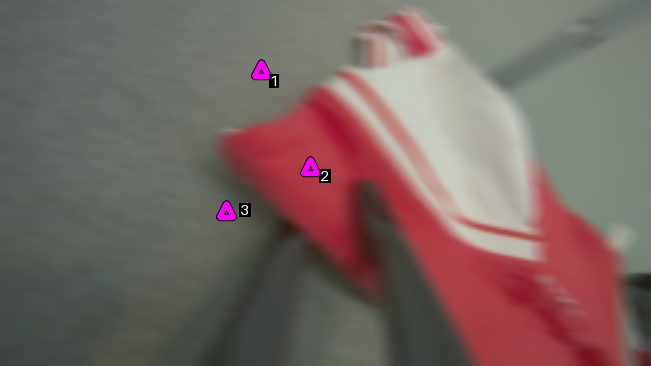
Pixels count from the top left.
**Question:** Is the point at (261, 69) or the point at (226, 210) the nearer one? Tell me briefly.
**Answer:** Going with the point at (226, 210).

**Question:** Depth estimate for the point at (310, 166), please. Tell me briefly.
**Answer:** 0.091 metres from the camera.

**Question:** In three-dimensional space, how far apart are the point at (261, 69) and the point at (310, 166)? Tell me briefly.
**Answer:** Around 0.052 metres.

